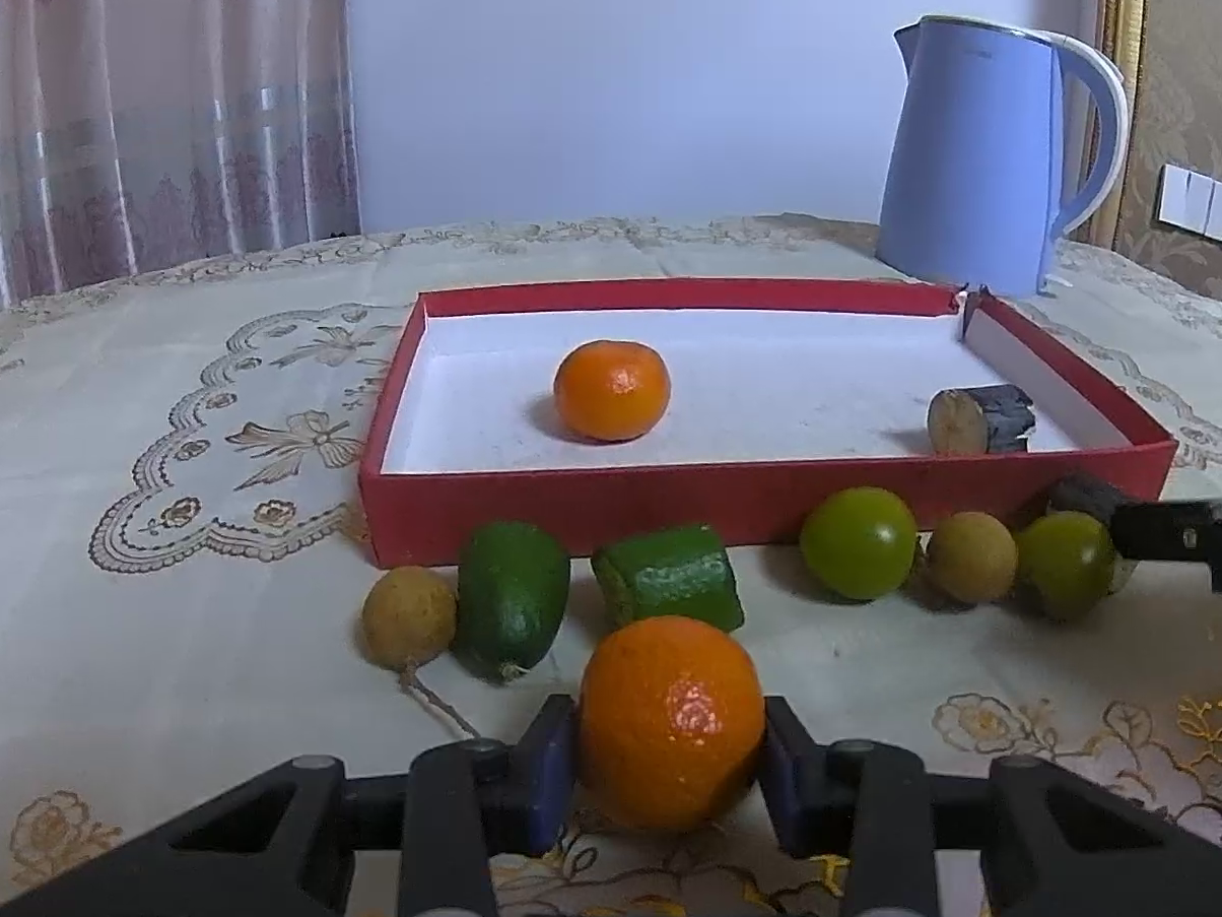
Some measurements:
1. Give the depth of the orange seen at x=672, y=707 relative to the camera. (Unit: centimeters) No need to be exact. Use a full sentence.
The depth of the orange seen at x=672, y=707 is 13 cm.
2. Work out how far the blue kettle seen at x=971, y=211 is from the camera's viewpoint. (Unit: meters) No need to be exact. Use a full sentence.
The blue kettle seen at x=971, y=211 has a depth from the camera of 0.53 m.
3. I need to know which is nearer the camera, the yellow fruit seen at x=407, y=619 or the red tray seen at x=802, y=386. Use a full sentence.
The yellow fruit seen at x=407, y=619 and the red tray seen at x=802, y=386 differ in depth, and the closer of them is the yellow fruit.
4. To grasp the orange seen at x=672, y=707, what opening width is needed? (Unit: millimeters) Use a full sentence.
Edge to edge, the orange seen at x=672, y=707 spans 33 mm.
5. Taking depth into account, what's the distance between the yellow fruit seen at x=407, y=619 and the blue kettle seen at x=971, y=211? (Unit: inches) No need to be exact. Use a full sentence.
In the real scene, the yellow fruit seen at x=407, y=619 and the blue kettle seen at x=971, y=211 are separated by 21 in, point to point.
